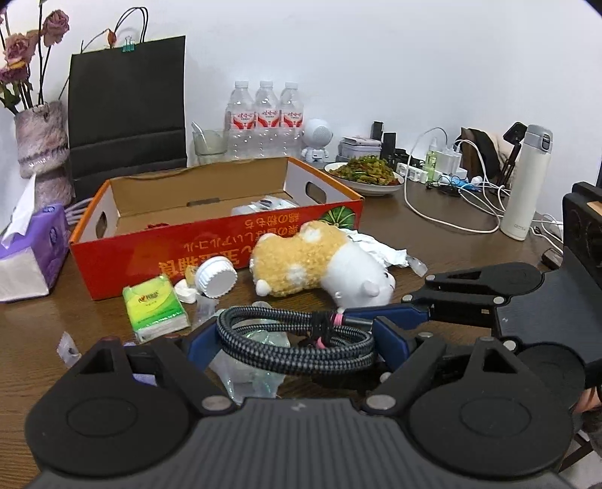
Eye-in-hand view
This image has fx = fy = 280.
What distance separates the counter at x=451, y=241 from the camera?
~16.3 in
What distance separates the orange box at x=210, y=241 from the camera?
~10.6 in
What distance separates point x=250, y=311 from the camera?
~6.1 in
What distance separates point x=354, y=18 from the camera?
~23.3 in
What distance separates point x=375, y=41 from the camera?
~25.7 in
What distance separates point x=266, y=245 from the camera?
~10.3 in
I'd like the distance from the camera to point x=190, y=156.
~24.6 in
